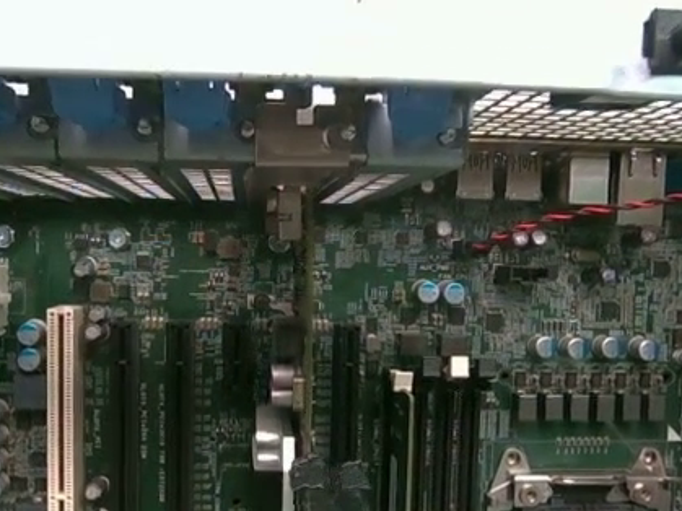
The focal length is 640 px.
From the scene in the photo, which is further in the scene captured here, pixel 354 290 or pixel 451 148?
pixel 354 290

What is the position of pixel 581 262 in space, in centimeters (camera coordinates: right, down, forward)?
(9.3, 0.3, 25.6)

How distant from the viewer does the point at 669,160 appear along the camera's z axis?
0.239m

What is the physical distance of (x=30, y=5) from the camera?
0.084m

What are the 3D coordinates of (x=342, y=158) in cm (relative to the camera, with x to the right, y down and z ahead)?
(0.0, -2.0, 13.3)

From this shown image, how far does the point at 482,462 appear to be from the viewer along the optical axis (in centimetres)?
24.9

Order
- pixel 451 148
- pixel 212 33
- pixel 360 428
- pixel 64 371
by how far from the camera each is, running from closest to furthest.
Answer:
pixel 212 33
pixel 451 148
pixel 64 371
pixel 360 428

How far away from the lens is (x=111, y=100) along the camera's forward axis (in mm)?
115

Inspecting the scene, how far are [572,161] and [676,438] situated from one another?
0.407ft

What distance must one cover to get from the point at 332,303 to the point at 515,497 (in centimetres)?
10.3

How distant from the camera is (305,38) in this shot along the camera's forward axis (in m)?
0.090

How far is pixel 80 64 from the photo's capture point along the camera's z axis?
8.6 cm

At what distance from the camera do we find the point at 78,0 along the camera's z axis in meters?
0.085

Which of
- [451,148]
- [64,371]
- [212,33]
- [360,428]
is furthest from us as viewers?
[360,428]

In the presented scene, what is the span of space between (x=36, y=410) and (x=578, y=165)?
0.694 feet

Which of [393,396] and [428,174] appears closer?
[428,174]

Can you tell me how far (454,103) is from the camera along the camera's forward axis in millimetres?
134

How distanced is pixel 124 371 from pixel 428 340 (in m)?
0.114

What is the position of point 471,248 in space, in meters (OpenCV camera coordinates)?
(0.049, -0.002, 0.248)

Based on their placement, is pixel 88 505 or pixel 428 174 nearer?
pixel 428 174

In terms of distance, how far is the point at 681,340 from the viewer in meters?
0.261

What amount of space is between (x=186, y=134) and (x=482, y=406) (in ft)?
0.560

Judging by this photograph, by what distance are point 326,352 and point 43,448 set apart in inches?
4.38
